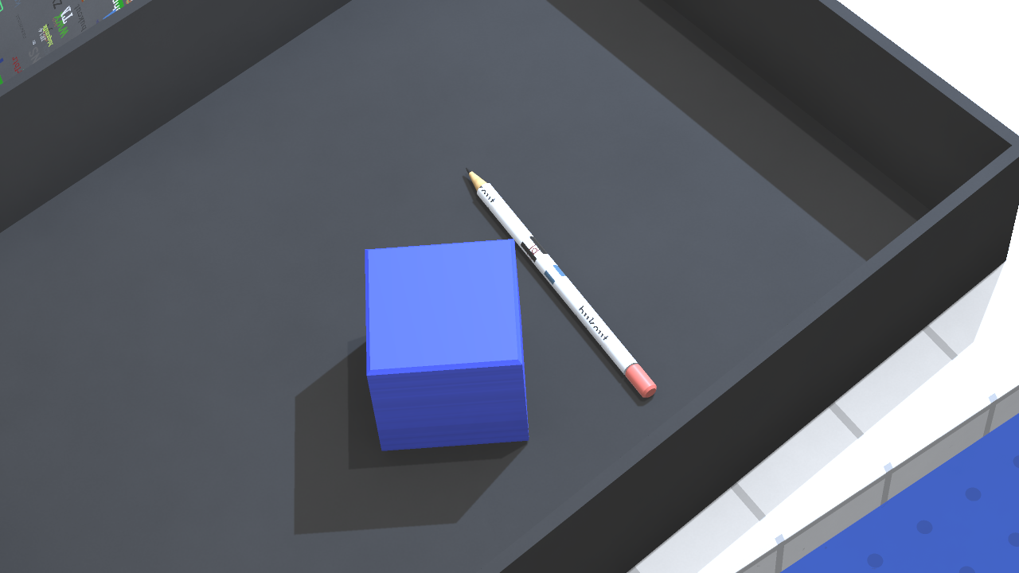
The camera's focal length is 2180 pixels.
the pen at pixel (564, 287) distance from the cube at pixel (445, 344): 8.9 cm
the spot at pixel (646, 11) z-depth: 97.1 cm
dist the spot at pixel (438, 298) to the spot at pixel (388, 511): 8.5 cm
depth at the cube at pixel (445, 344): 80.6 cm
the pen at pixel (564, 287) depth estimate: 88.0 cm
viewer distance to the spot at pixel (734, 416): 79.2 cm
